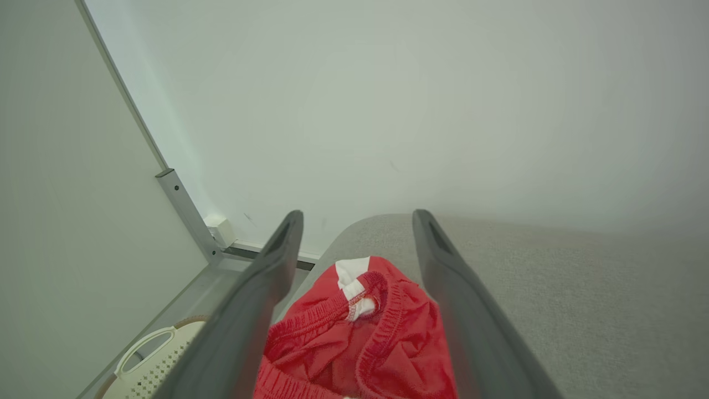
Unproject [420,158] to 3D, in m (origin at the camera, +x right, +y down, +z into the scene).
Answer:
(0.123, -0.095, 0.489)

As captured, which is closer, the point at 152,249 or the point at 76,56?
the point at 76,56

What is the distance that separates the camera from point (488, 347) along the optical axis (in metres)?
0.065

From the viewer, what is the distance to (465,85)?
0.407 meters

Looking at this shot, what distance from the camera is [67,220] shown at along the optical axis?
50.3 centimetres

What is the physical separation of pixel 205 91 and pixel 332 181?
35.6 cm

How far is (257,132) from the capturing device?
0.603m

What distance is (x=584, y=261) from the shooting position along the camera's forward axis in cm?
28.4

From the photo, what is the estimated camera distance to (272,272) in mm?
81

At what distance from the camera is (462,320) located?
0.075 meters

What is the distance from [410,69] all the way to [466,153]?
16.6cm

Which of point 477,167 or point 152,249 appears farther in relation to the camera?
point 152,249

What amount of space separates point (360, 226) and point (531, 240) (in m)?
0.241

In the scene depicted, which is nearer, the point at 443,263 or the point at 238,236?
the point at 443,263

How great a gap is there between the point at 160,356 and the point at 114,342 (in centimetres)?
13.8

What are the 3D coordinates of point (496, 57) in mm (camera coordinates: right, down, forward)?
(204, -219, 375)

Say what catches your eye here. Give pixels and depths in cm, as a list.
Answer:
- desk (554, 277): 27.1 cm
- red shorts (355, 337): 23.3 cm

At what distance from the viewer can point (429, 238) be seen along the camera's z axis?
9.9 centimetres
